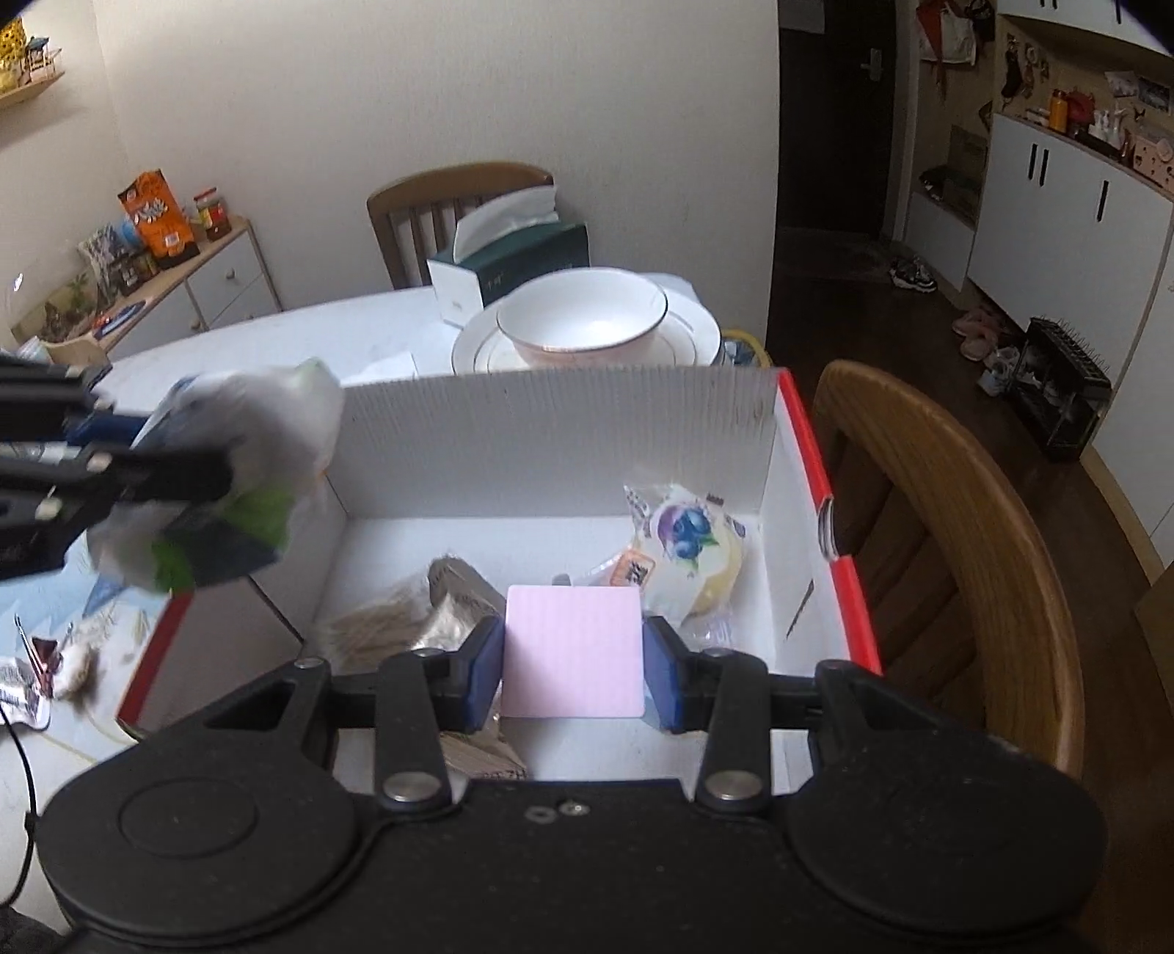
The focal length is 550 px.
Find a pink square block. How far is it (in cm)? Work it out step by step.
Pixel: (572, 641)
Edges: (572, 587), (572, 717)
Apparent span = 717 - 587 = 130 px
True span ≈ 3.7 cm
Depth = focal length * true span / apparent span = 550 * 3.7 / 130 = 15.7 cm
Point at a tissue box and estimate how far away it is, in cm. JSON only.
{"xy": [507, 263], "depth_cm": 47.4}
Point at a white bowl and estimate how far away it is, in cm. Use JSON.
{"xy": [577, 316], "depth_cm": 38.8}
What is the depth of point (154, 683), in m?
0.171
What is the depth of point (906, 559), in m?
0.390
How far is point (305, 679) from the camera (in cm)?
8.2
